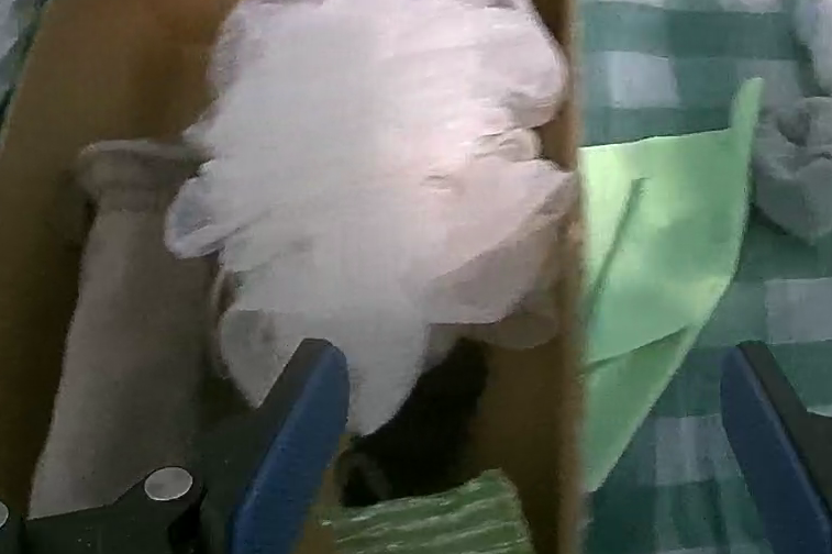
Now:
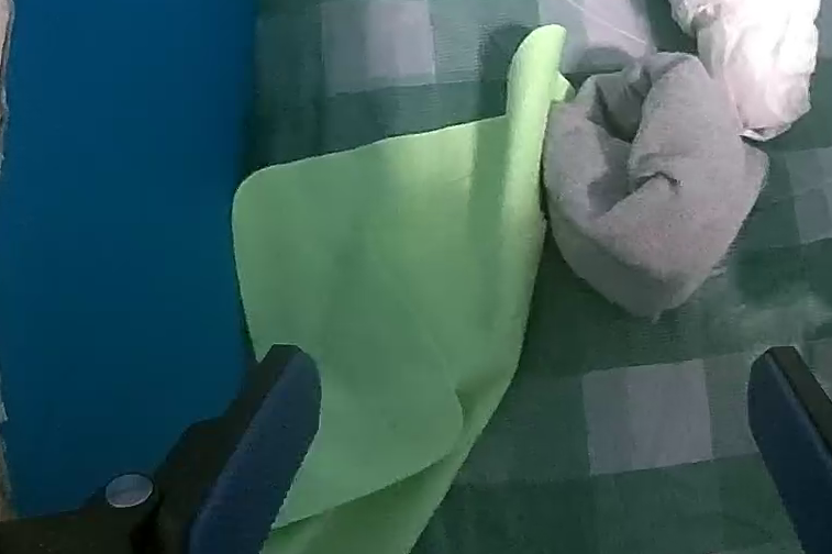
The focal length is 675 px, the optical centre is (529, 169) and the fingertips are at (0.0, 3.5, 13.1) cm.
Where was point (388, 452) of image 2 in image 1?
[660, 316]
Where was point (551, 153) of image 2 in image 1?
[757, 147]
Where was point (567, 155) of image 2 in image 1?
[767, 146]
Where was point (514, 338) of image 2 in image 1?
[735, 251]
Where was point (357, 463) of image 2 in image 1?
[640, 323]
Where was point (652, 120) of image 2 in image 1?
[816, 129]
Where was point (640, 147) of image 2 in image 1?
[810, 143]
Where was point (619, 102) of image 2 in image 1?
[790, 122]
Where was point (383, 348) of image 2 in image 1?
[653, 256]
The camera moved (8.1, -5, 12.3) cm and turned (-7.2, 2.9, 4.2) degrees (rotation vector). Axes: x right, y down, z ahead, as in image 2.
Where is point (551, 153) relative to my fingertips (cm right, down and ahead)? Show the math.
In image 1: (757, 147)
Lens distortion: too large to triangulate
Estimated depth ≈ 17.2 cm
Right of the camera = (x − centre x) × depth ÷ focal length = (551 − 529) × 17.2 ÷ 675 = 0.6 cm
Down from the camera = (y − centre y) × depth ÷ focal length = (153 − 169) × 17.2 ÷ 675 = -0.4 cm
From the fingertips = (right, down, depth) − fingertips = (0.6, -0.4, 17.2) − (0.0, 3.5, 13.1) = (0.6, -3.9, 4.1) cm
Would the fingertips close on that exact spot? no
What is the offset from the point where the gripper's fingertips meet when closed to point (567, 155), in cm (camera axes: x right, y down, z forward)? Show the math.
In image 1: (767, 146)
Lens distortion: too large to triangulate
Estimated depth ≈ 16.9 cm
Right of the camera = (x − centre x) × depth ÷ focal length = (567 − 529) × 16.9 ÷ 675 = 1.0 cm
Down from the camera = (y − centre y) × depth ÷ focal length = (155 − 169) × 16.9 ÷ 675 = -0.4 cm
From the fingertips = (right, down, depth) − fingertips = (1.0, -0.4, 16.9) − (0.0, 3.5, 13.1) = (1.0, -3.9, 3.8) cm
Would the fingertips close on that exact spot? no
